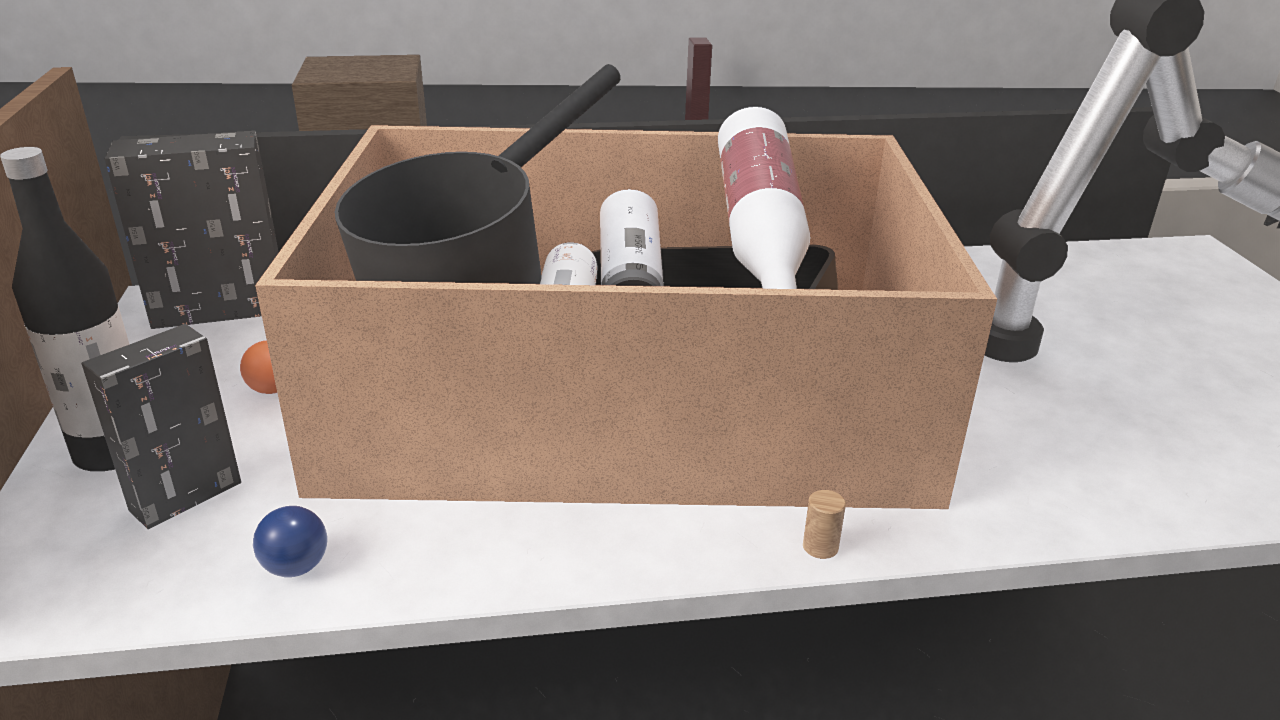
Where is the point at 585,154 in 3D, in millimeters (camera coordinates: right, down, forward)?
(-63, -237, 1154)

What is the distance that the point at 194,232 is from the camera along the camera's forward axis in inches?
44.72

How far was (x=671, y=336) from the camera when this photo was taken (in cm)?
83.1

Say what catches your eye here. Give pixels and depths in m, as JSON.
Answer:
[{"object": "box", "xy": [164, 423], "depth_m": 0.855}, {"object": "ball", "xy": [290, 541], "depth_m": 0.802}]

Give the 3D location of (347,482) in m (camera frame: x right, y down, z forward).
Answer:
(-0.267, 0.112, 0.912)

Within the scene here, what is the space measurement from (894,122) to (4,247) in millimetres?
1127

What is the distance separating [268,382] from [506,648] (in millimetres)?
786

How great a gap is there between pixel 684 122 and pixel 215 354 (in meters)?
0.701

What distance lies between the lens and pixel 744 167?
101.2 cm

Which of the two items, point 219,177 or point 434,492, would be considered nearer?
point 434,492

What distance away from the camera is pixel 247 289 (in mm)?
1187

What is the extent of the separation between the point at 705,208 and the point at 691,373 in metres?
0.390

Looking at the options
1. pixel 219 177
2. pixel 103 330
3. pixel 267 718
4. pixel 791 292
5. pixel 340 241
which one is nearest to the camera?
pixel 791 292

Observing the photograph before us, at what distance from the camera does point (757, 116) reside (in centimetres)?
106.9

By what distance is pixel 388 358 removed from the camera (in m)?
0.843

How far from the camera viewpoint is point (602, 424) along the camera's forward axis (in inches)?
34.55

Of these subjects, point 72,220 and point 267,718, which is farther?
point 267,718

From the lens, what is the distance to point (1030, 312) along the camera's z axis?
3.733 feet
